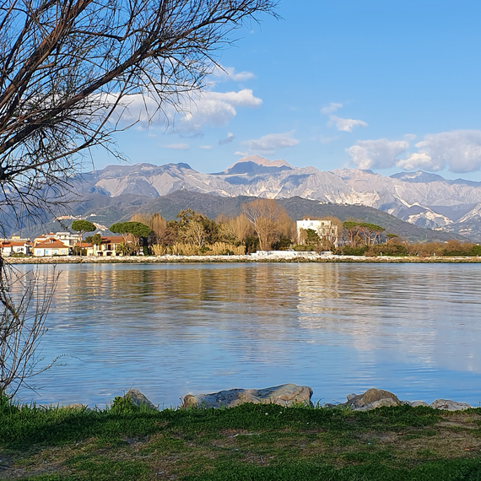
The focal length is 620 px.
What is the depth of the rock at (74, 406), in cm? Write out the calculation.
Edges: (63, 406), (87, 407)
Real size ~ 34.5 cm
Size in pixels = sqrt((87 - 63)**2 + (407 - 406)**2) = 24 px
Depth = focal length * real size / size in pixels = 620 * 34.5 / 24 = 891.2 cm
